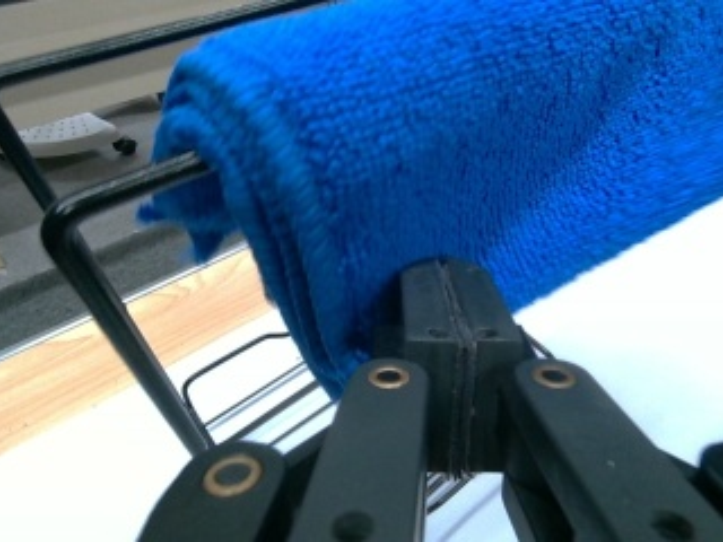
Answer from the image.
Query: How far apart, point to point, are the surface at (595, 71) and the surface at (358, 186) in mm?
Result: 67 millimetres
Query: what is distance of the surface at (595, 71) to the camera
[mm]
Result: 113 millimetres
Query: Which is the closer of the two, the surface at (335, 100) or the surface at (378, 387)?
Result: the surface at (378, 387)
